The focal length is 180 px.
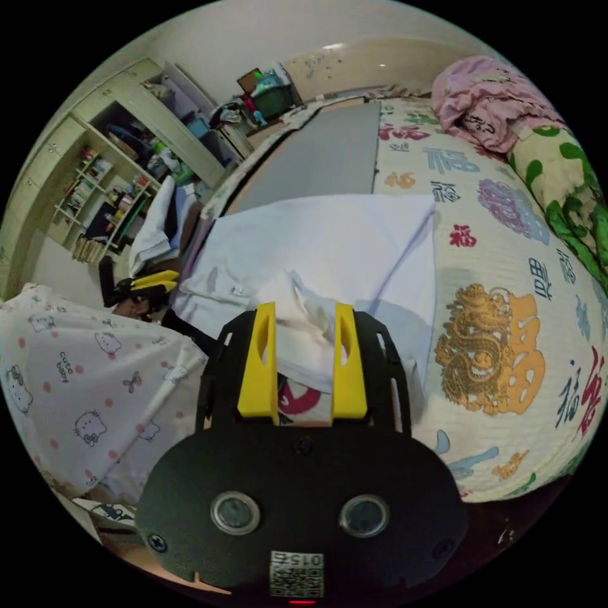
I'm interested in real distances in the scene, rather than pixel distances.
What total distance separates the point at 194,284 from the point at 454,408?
100.6 cm

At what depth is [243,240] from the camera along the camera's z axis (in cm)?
67.5

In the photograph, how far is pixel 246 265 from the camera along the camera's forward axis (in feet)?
2.016

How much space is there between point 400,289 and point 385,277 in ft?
0.144

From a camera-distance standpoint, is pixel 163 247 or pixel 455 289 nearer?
pixel 455 289

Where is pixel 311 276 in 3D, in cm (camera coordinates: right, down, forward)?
(1.8, -9.7, 47.4)

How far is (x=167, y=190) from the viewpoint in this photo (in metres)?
0.706

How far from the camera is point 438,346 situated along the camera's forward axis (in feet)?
1.035

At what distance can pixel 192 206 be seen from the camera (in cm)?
91.0

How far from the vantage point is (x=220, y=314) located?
1.978 ft

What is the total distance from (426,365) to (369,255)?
286mm

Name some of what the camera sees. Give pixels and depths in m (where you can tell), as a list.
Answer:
- white t-shirt (342, 240): 0.461 m
- printed bedspread (506, 317)

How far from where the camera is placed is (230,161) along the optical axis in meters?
3.289

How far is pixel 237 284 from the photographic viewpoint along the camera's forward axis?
603 millimetres

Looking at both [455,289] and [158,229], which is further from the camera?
[158,229]

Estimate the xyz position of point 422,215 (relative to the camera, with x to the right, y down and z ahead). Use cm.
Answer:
(30.9, -25.6, 37.4)

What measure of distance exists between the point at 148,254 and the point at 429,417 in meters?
1.143
